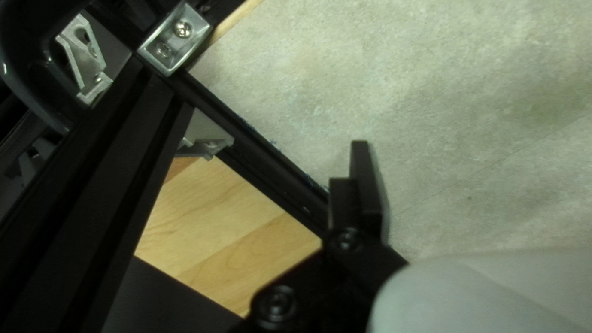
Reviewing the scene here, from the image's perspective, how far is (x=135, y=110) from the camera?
0.205m

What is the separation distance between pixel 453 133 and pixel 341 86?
0.248ft

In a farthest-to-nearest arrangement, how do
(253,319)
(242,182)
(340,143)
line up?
1. (242,182)
2. (340,143)
3. (253,319)

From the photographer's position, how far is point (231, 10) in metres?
0.228

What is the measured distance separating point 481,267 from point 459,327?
0.51 inches

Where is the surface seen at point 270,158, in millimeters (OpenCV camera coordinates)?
(-15, -5, 272)

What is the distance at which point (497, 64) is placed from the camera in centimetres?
23.9

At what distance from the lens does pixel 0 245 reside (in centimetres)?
13.9

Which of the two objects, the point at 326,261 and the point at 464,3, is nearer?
the point at 326,261

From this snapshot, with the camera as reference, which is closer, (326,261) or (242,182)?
(326,261)

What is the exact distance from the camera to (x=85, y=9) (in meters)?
0.210

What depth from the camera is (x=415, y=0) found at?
0.218m

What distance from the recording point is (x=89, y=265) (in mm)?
154

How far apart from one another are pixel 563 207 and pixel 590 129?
0.067 metres

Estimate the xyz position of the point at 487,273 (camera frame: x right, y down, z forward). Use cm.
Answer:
(3.2, 1.8, 7.7)

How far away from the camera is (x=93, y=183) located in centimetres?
17.0

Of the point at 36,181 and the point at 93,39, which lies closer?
the point at 36,181

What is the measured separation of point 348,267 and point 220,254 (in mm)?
269

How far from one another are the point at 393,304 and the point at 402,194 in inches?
9.32

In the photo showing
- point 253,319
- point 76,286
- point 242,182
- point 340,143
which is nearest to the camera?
point 253,319

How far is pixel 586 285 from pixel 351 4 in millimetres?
179

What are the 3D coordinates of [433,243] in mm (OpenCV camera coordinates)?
(102, 57, 339)

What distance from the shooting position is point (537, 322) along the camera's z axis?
68 mm
